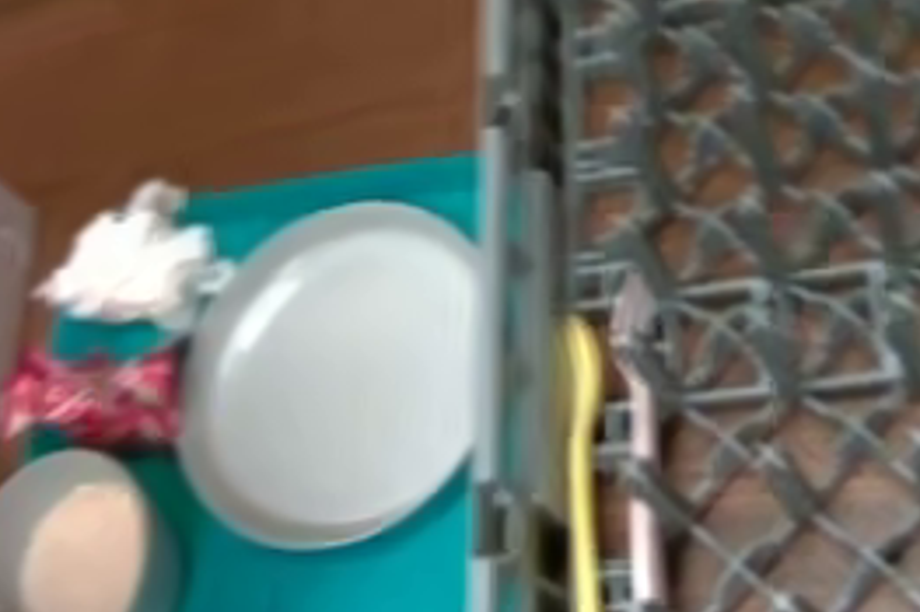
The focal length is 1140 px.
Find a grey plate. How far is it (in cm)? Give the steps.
Position in the image: (334, 368)
Opposite edges: (321, 548), (337, 209)
Apparent size = sqrt((337 - 321)^2 + (548 - 209)^2) = 339 px
Actual size: about 18.6 cm
Depth = focal length * actual size / apparent size = 1140 * 18.6 / 339 = 62.5 cm
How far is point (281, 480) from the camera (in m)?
0.581
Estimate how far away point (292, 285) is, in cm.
63.3
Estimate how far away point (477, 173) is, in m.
0.614
